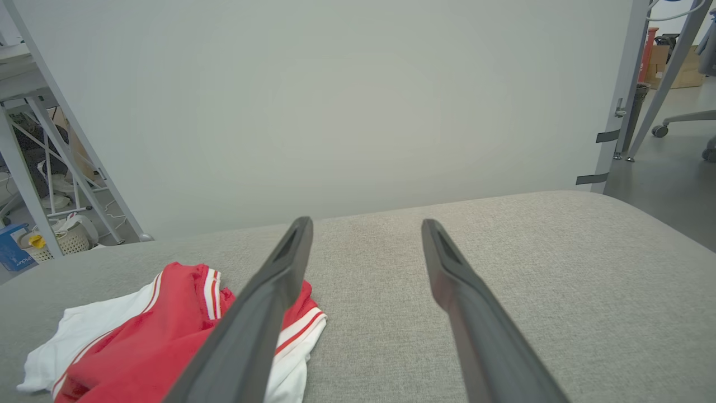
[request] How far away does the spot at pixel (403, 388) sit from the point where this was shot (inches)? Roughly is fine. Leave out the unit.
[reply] 7
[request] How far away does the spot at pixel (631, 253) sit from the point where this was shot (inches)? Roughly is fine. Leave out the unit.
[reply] 11
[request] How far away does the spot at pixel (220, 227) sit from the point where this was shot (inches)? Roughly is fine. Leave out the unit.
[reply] 28
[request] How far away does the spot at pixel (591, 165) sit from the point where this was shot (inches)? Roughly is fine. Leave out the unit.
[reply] 20
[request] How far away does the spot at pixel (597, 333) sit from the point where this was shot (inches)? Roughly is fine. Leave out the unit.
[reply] 8
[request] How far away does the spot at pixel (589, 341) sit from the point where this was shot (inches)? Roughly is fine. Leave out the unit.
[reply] 8
